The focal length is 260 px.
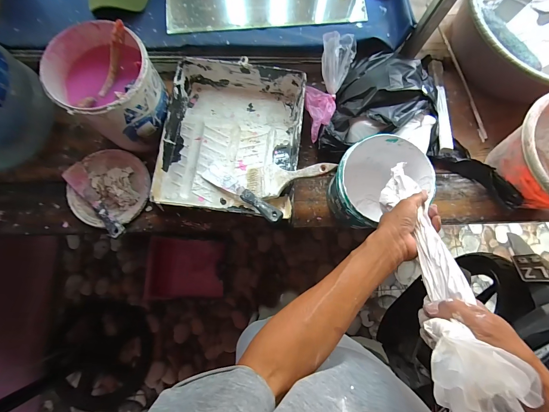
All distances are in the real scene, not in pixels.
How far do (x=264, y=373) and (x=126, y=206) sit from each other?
19.86 inches

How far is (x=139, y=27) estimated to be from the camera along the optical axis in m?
0.661

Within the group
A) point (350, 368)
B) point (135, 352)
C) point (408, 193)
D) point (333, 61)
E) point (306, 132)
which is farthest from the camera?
point (135, 352)

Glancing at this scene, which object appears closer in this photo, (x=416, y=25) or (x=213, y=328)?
(x=416, y=25)

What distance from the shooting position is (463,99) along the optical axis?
666 millimetres

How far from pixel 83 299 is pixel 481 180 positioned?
167.4cm

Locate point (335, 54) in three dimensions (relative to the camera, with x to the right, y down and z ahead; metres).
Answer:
(0.131, -0.326, 0.569)

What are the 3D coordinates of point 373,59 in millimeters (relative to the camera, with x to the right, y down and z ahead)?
(221, -328, 593)

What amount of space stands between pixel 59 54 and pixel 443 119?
795 millimetres

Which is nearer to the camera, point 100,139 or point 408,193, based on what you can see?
point 408,193

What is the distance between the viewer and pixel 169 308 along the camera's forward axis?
4.139ft

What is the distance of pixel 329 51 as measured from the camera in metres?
0.569

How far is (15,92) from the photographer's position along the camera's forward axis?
54.3 centimetres

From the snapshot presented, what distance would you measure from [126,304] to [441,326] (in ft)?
4.756

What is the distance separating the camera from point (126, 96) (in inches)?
18.10

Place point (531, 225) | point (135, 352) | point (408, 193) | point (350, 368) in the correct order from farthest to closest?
point (531, 225)
point (135, 352)
point (408, 193)
point (350, 368)

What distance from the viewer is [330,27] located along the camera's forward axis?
25.60 inches

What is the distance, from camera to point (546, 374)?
0.232 meters

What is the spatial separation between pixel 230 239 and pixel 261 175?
811mm

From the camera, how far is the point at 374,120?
0.552 meters

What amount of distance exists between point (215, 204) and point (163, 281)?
94.1cm

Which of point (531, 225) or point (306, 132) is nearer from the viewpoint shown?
point (306, 132)

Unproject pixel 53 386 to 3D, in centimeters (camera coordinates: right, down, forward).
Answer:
(-97.0, 79.0, 113.5)
